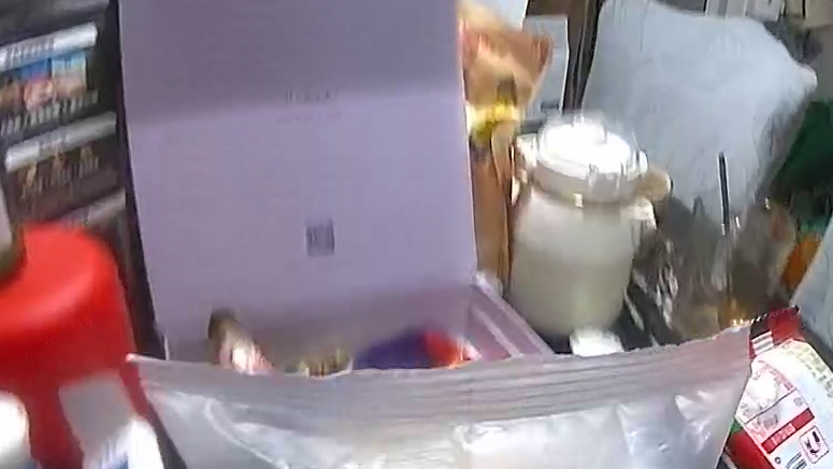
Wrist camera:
Q: The cream kettle at pixel 590,190 — how wide is it in reality? (Unit: cm)
A: 10.3
Q: Guess the length of the cream kettle at pixel 590,190. (Unit: cm)
A: 15.8
Q: Could you tell me how far apart the lilac box at pixel 291,73 and the cream kettle at pixel 590,190 really are? (Unit: cm)
A: 21.1
